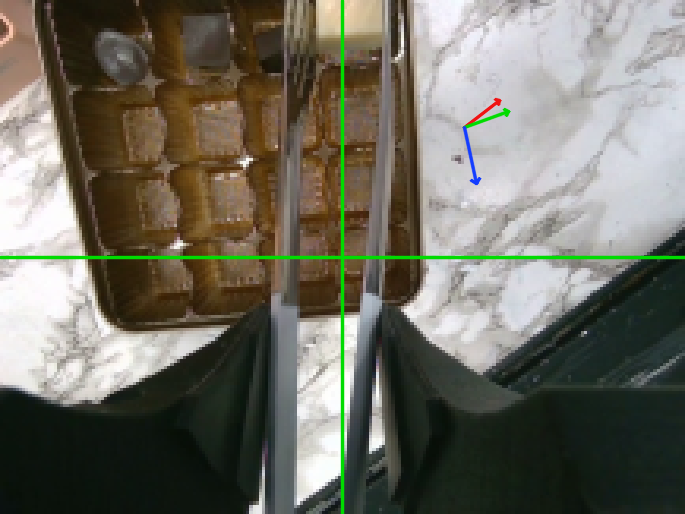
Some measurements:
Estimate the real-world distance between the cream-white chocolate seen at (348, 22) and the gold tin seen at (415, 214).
Best guess: 0.107 m.
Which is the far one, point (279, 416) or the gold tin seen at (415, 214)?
Looks like the gold tin seen at (415, 214).
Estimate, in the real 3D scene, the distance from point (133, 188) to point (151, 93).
roughly 0.065 m
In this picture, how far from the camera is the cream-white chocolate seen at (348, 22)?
Roughly 0.149 m.
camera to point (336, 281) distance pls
About 0.280 m.
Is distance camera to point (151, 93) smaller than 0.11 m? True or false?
False.
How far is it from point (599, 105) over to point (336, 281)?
Roughly 0.208 m in a straight line.
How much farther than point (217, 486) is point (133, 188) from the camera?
I'd say 0.182 m.
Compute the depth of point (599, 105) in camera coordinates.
Its depth is about 0.273 m.
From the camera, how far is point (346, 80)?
I'd estimate 0.253 m.
